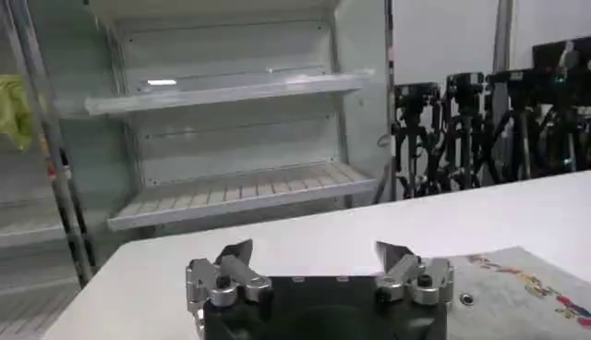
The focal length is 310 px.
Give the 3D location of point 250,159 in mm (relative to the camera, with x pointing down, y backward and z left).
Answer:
(-66, -1379, 206)

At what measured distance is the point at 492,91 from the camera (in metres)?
1.475

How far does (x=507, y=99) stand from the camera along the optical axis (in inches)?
54.98

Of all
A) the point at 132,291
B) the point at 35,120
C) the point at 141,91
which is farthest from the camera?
the point at 141,91

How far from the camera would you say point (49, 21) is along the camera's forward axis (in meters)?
0.812

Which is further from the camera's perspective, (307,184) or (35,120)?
(307,184)

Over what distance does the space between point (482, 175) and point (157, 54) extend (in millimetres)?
1553

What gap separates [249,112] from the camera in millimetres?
1339

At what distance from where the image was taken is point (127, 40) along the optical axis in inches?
47.60

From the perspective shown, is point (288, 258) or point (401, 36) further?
point (401, 36)

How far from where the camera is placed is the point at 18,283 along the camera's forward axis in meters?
1.254

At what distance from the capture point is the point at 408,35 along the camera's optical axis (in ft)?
5.264

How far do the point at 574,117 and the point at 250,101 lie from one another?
54.71 inches

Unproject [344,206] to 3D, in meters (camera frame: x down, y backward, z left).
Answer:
(0.155, -1.459, -0.232)

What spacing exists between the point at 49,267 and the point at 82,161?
680mm

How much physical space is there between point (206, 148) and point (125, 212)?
0.431 meters

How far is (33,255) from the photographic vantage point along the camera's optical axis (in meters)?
1.244

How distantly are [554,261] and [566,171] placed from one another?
1109mm

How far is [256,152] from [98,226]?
26.37 inches

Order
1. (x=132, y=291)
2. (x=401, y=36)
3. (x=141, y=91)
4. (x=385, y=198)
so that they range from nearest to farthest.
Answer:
(x=132, y=291) → (x=385, y=198) → (x=141, y=91) → (x=401, y=36)

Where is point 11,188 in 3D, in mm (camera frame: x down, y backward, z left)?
(56, -1212, 1141)

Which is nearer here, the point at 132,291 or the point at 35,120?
the point at 132,291

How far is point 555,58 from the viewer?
5.498ft
